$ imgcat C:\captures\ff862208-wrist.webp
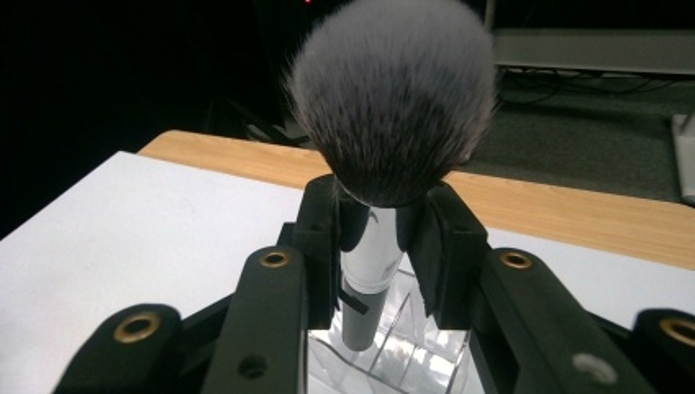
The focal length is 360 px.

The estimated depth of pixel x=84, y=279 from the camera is 40.9 centimeters.
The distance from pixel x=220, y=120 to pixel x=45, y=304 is 130.2 centimeters.
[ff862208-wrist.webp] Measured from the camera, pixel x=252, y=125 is 166.3 centimeters away.
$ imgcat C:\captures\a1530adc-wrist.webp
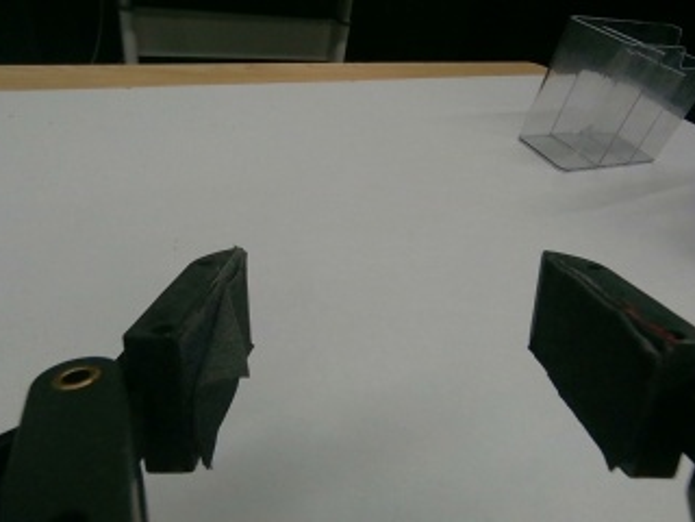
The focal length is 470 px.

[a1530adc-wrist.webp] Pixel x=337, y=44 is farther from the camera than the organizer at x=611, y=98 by 139.8 centimeters.
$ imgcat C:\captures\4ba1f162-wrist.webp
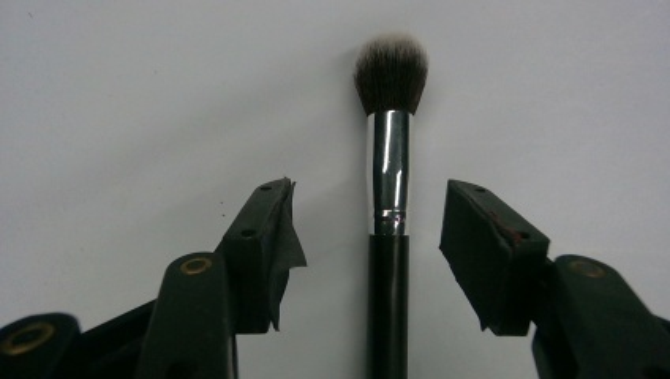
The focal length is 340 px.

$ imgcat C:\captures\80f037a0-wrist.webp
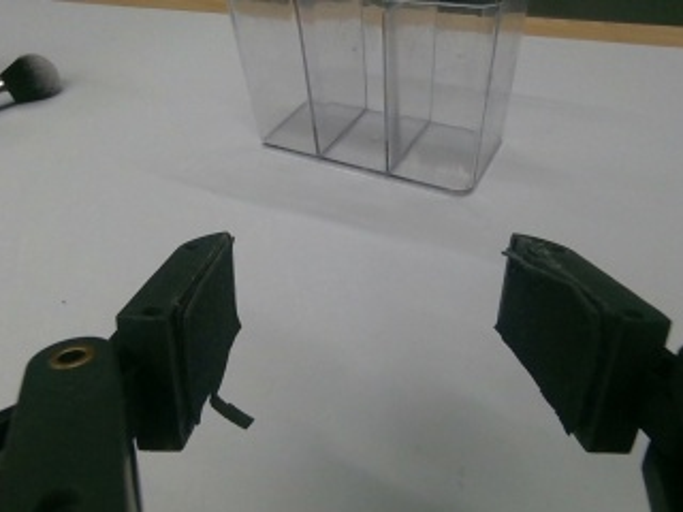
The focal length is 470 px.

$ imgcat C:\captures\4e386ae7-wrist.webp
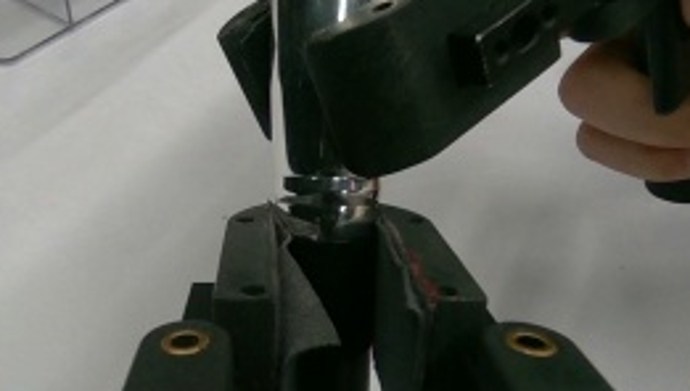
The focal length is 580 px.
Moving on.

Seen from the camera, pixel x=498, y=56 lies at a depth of 9.1 centimeters.
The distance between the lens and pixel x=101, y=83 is 25.7 centimeters.
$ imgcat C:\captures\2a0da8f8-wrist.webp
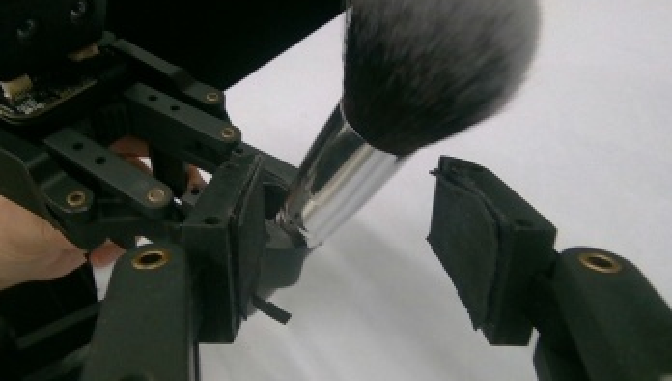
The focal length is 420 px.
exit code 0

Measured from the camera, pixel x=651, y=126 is 22.8 centimeters away.
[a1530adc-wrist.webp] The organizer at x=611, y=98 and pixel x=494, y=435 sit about 28.1 centimeters from each other.
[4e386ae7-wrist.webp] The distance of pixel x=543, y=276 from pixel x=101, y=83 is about 20.8 centimeters.
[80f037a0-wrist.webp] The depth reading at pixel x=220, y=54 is 37.1 centimeters.
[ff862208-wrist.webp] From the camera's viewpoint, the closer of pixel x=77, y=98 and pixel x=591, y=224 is pixel x=591, y=224.
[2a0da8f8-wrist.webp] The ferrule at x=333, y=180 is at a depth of 10.3 centimeters.
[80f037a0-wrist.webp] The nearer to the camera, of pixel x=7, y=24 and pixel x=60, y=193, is pixel x=60, y=193.
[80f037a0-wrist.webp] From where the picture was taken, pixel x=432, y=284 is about 18.9 centimeters away.
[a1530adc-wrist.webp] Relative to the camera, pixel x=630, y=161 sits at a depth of 41.6 centimeters.
